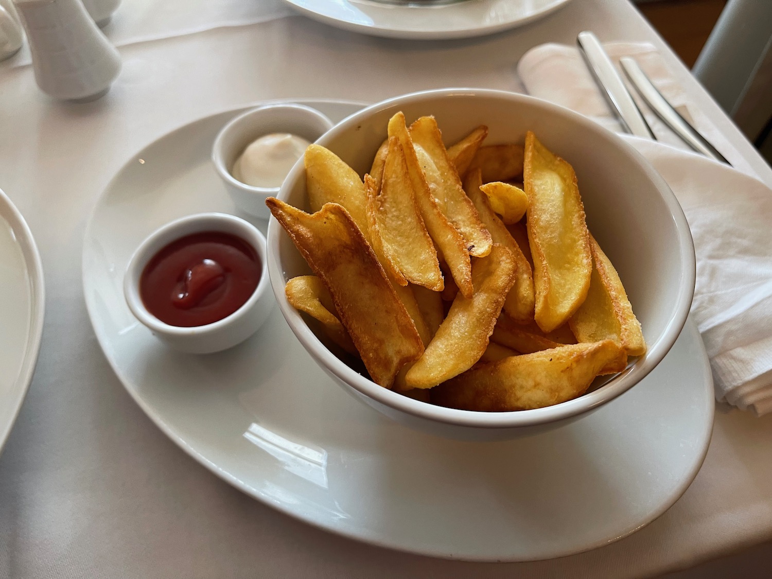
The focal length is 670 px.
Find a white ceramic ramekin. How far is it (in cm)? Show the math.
Location: (219, 327)
Edges: (168, 224), (231, 346)
Apparent size = sqrt((231 - 168)^2 + (346 - 224)^2) = 137 px
Physical size: about 6.2 cm
Distance = focal length * physical size / apparent size = 670 * 6.2 / 137 = 30.3 cm
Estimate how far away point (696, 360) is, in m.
0.29
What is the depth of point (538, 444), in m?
0.28
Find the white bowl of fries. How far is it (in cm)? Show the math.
Location: (480, 262)
Edges: (270, 231), (693, 290)
Apparent size = sqrt((693 - 270)^2 + (290 - 231)^2) = 427 px
Physical size: about 16.7 cm
Distance = focal length * physical size / apparent size = 670 * 16.7 / 427 = 26.2 cm
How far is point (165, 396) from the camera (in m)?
0.29
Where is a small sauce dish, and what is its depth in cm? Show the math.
Location: (200, 282)
Edges: (123, 288), (267, 276)
Apparent size = sqrt((267 - 123)^2 + (288 - 276)^2) = 144 px
Physical size: about 6.7 cm
Distance = focal length * physical size / apparent size = 670 * 6.7 / 144 = 31.2 cm
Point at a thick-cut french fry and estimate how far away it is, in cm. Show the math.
Location: (555, 236)
Edges: (532, 133), (564, 321)
Apparent size = sqrt((564 - 532)^2 + (321 - 133)^2) = 191 px
Physical size: about 7.6 cm
Distance = focal length * physical size / apparent size = 670 * 7.6 / 191 = 26.7 cm
